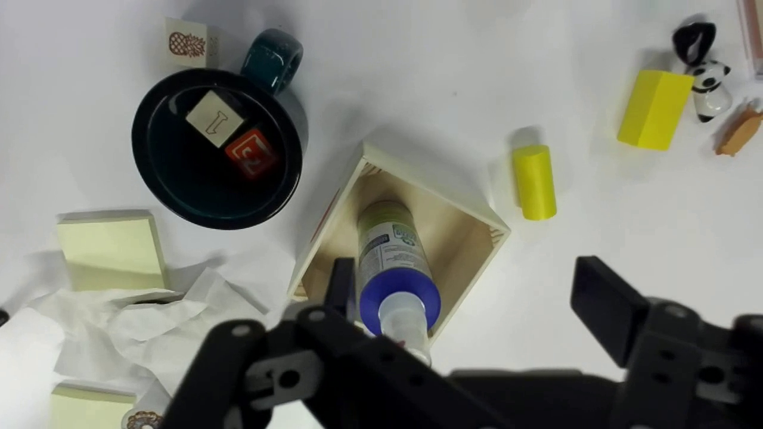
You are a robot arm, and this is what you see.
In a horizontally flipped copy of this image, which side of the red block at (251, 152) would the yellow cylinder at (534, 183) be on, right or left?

Left

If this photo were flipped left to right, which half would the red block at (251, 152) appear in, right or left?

Right

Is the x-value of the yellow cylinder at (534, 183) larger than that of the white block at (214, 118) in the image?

Yes

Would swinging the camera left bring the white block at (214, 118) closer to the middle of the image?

Yes

